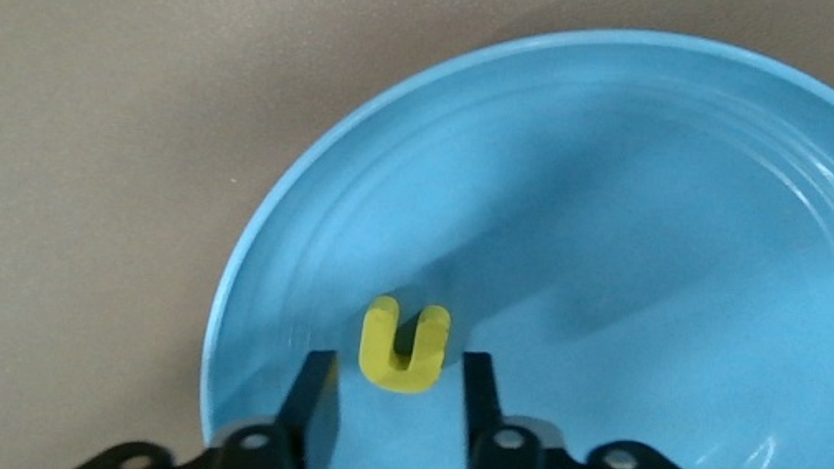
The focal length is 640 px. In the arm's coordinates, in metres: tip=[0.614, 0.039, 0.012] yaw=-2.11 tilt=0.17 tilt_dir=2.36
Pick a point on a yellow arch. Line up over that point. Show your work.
Yellow arch: pixel (402, 377)
Spot straight below the gripper: (400, 371)
Gap right in the image ~ 0.000 m
Gap up in the image ~ -0.001 m
Image right, in the arm's axes = (cos(yaw), sin(yaw)) = (cos(-2.11), sin(-2.11)) = (-0.513, -0.858)
Image up, in the arm's axes = (-sin(yaw), cos(yaw)) = (0.858, -0.513)
Move = gap right * image right + gap up * image up = 0.000 * (-0.513, -0.858) + (-0.001) * (0.858, -0.513) = (-0.001, 0.001) m
Goal = tip + move = (0.614, 0.039) + (-0.001, 0.001) = (0.613, 0.040) m
Distance to move = sqrt((-0.001)**2 + 0.001**2) = 0.001 m
Lined up before moving (within 0.02 m)? 0.001 < 0.02, so yes
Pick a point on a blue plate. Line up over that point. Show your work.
Blue plate: pixel (697, 236)
Spot straight below the gripper: (400, 371)
Gap right in the image ~ 0.078 m
Gap up in the image ~ 0.035 m
Image right, in the arm's axes = (cos(yaw), sin(yaw)) = (cos(-2.11), sin(-2.11)) = (-0.513, -0.858)
Image up, in the arm's axes = (-sin(yaw), cos(yaw)) = (0.858, -0.513)
Move = gap right * image right + gap up * image up = 0.078 * (-0.513, -0.858) + 0.035 * (0.858, -0.513) = (-0.010, -0.085) m
Goal = tip + move = (0.614, 0.039) + (-0.010, -0.085) = (0.604, -0.046) m
Distance to move = sqrt((-0.010)**2 + (-0.085)**2) = 0.086 m
Lined up before moving (within 0.02 m)? 0.086 >= 0.02, so no
